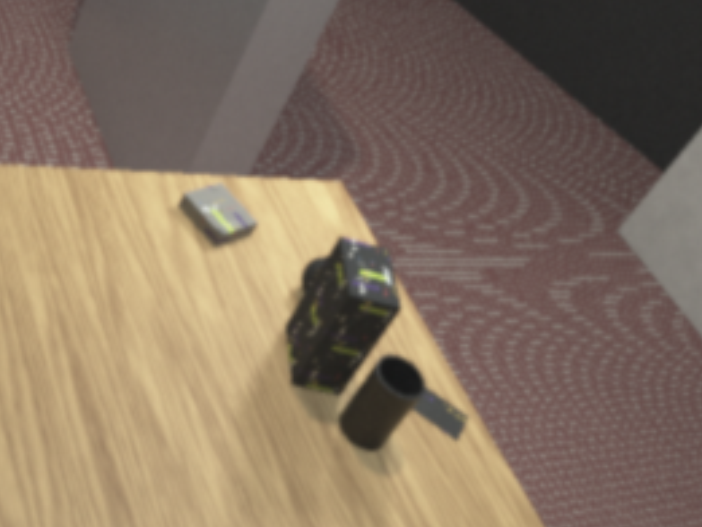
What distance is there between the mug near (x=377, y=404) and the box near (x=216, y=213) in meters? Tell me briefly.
Estimated: 0.37 meters.
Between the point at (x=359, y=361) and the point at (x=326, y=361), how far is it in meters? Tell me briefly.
Approximately 0.04 meters.
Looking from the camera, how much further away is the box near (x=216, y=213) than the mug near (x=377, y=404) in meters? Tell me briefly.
Approximately 0.19 meters.
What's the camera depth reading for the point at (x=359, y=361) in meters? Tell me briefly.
Depth: 1.26 meters.
